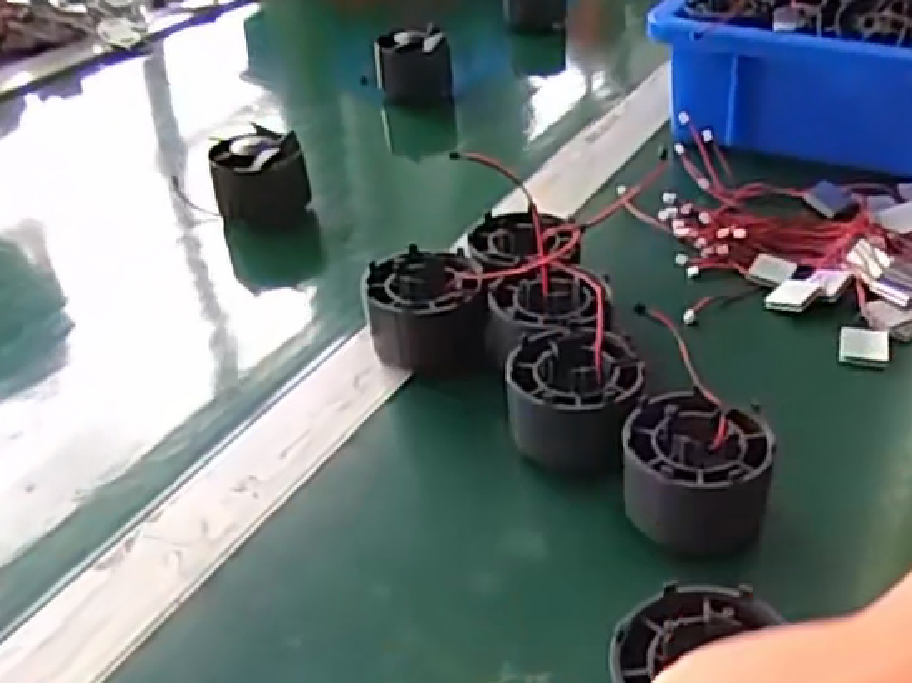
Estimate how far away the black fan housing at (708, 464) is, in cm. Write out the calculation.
Edges: (699, 392), (699, 559)
Real size ≈ 5.9 cm
Apparent size = 559 - 392 = 167 px
Focal length ≈ 1020 px
Depth = focal length × real size / apparent size = 1020 × 5.9 / 167 = 36.0 cm
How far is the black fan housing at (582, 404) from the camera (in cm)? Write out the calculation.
Edges: (574, 330), (574, 479)
Real size ≈ 5.8 cm
Apparent size = 479 - 330 = 149 px
Depth = focal length × real size / apparent size = 1020 × 5.8 / 149 = 39.7 cm
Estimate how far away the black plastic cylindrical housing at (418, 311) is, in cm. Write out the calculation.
Edges: (425, 249), (425, 378)
Real size ≈ 5.6 cm
Apparent size = 378 - 249 = 129 px
Depth = focal length × real size / apparent size = 1020 × 5.6 / 129 = 44.3 cm
